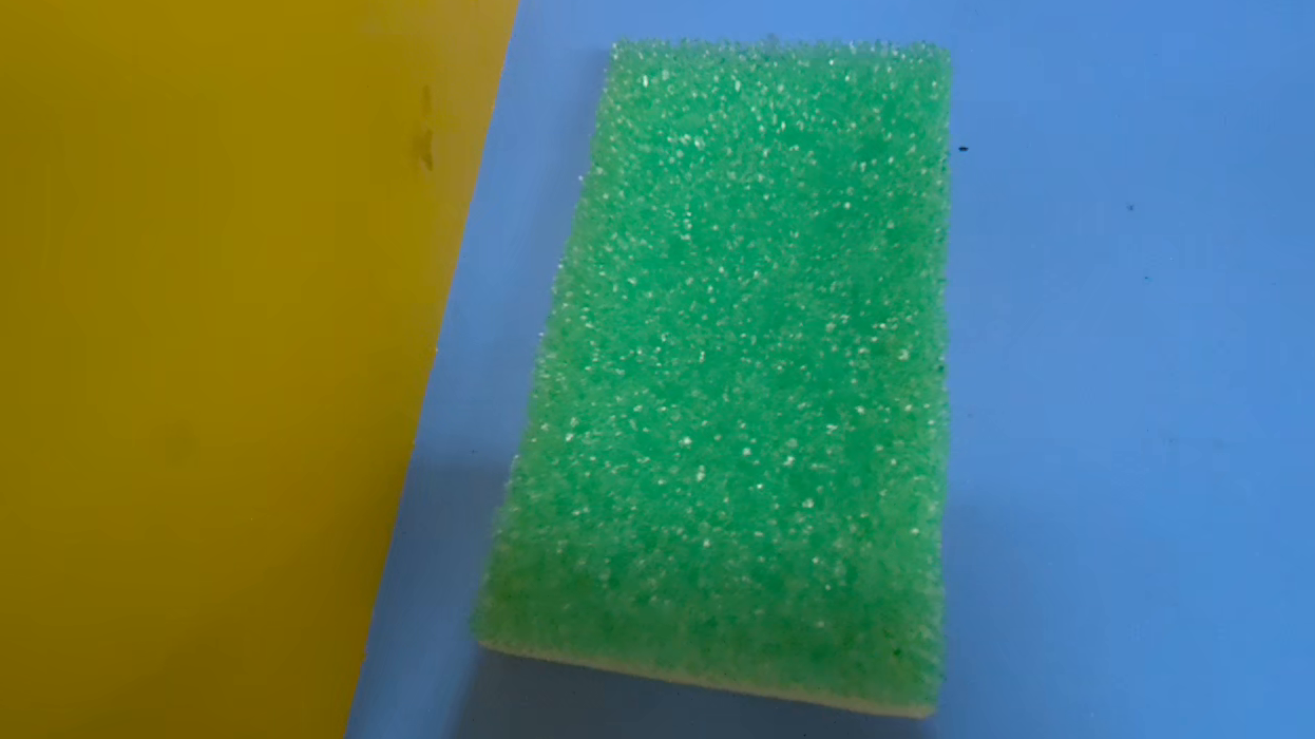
**Question:** Not the length, the width: how wide is the green sponge?
**Answer:** 2.6 inches

**Question:** Depth of the green sponge from the viewer?
**Answer:** 4.5 inches

**Question:** The green sponge: how long?
**Answer:** 4.4 inches

**Question:** Okay, the blue board versus the yellow side panel: which one's closer to the camera?
**Answer:** the yellow side panel

